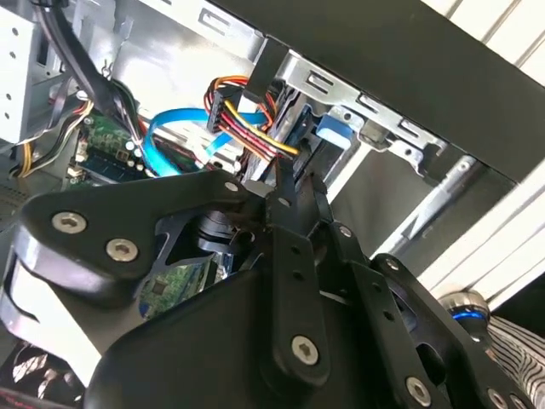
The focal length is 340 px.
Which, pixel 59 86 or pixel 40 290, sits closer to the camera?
pixel 40 290

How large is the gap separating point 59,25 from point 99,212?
0.143 m

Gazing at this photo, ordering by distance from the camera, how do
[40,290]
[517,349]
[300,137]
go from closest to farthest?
[40,290], [300,137], [517,349]

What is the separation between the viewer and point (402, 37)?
12.4 cm

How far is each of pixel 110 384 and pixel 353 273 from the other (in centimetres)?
6.8

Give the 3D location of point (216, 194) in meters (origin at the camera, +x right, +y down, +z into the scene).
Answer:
(-0.017, -0.002, 0.107)

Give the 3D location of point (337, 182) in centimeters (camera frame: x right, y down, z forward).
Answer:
(3.5, -1.0, 18.0)

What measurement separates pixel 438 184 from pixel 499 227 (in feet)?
0.919

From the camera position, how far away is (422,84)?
0.435 ft

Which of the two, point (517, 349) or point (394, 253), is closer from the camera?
point (394, 253)

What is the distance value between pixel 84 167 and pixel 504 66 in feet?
1.039

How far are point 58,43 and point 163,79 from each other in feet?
0.450

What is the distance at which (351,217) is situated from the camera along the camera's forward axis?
28.8cm

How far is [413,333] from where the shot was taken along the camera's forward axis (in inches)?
4.18

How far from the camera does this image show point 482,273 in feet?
1.346

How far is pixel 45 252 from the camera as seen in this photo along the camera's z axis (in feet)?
0.212

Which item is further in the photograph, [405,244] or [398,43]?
[405,244]

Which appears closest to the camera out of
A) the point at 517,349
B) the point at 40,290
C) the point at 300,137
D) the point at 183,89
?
the point at 40,290

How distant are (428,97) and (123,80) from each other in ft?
0.900

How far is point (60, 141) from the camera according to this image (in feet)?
1.049

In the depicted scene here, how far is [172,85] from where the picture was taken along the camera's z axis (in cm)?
31.0

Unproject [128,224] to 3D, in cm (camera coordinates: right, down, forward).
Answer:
(-3.3, 0.5, 7.9)

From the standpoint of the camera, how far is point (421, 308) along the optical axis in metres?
0.105
